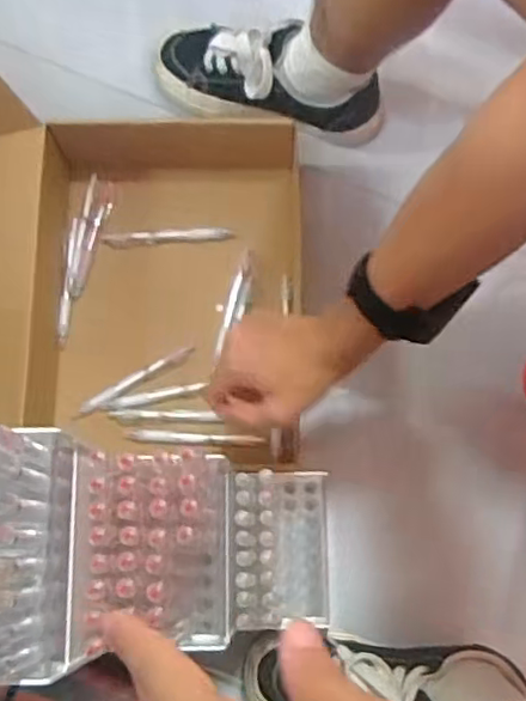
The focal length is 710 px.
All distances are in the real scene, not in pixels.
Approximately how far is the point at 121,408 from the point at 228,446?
0.390 ft

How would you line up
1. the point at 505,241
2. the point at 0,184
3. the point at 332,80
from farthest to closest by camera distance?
the point at 0,184 > the point at 332,80 > the point at 505,241

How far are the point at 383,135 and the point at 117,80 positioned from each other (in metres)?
0.313

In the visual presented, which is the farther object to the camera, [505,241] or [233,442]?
[233,442]

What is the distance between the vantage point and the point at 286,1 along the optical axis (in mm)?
874

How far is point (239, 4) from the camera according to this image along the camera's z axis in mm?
879

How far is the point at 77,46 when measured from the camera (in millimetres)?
862

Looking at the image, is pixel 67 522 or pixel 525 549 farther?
pixel 525 549

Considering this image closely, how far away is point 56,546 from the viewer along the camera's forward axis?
43.6 centimetres

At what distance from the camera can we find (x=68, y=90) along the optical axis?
86.2 cm

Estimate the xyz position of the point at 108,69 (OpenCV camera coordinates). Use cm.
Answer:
(-17.8, -32.0, 85.9)

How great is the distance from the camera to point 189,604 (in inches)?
19.96

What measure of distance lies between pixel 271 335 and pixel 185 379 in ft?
0.702

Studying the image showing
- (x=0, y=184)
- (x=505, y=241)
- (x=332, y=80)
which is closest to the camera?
(x=505, y=241)

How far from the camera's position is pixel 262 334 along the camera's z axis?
0.550m

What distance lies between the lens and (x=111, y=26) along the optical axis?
868 millimetres

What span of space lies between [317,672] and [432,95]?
0.761m

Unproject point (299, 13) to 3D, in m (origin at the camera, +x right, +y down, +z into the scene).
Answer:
(0.043, -0.389, 0.868)

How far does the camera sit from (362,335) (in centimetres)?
54.0

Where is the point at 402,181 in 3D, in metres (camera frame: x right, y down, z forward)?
(0.155, -0.185, 0.808)

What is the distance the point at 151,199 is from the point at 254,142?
0.436 ft

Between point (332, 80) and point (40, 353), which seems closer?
point (332, 80)

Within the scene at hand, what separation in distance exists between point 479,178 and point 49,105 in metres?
0.616
